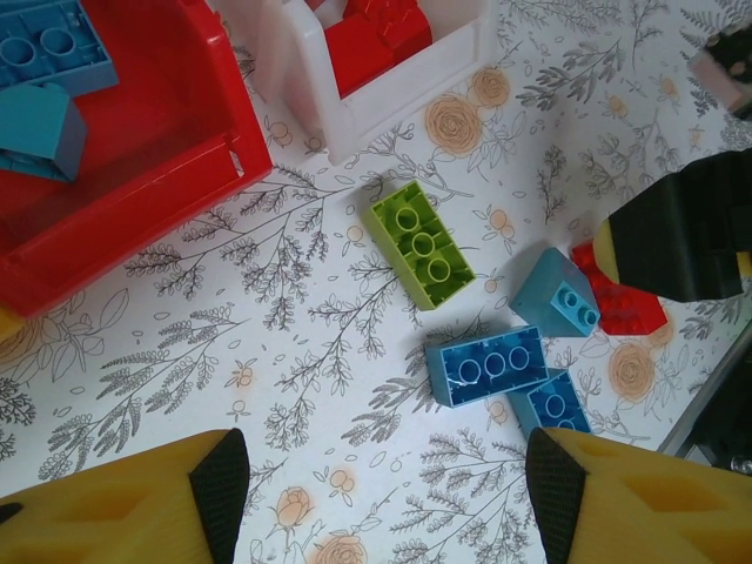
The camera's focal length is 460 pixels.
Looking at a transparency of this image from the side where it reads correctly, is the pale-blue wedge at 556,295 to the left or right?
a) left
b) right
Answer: b
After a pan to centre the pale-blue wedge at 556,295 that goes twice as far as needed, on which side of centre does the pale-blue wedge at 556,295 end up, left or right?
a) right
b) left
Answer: b
